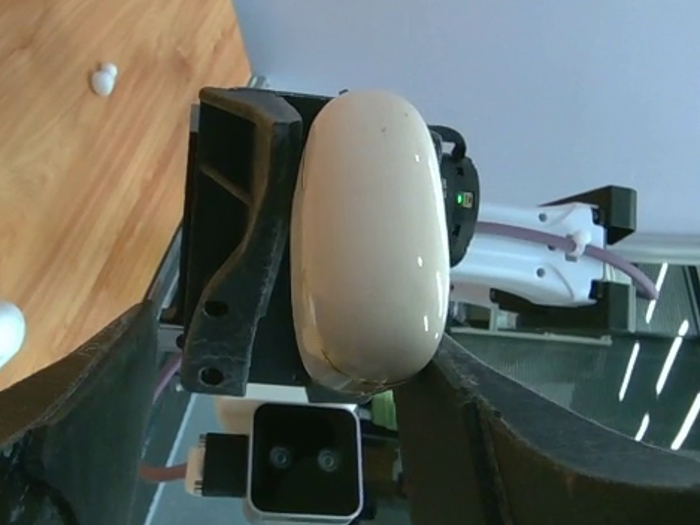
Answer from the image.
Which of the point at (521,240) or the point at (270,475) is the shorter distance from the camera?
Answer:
The point at (270,475)
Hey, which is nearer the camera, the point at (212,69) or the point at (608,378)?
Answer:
The point at (212,69)
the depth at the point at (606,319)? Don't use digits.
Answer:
Forty-two centimetres
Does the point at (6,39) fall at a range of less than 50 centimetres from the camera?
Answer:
Yes
